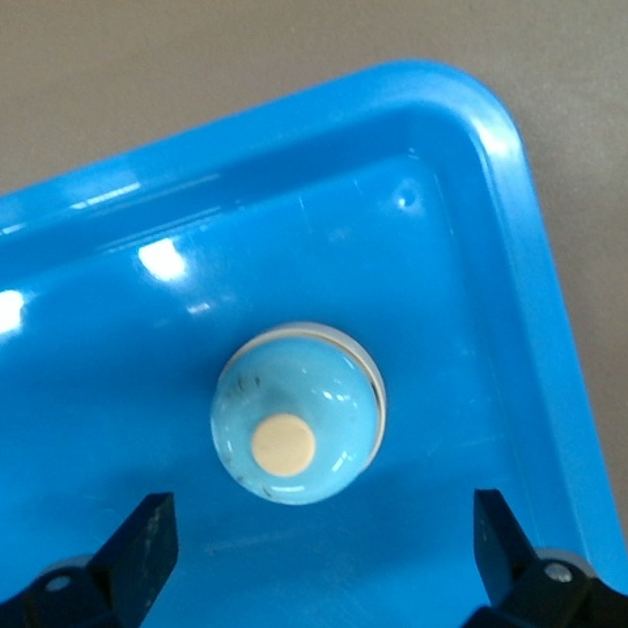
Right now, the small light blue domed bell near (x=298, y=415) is 3.0 centimeters from the gripper tips.
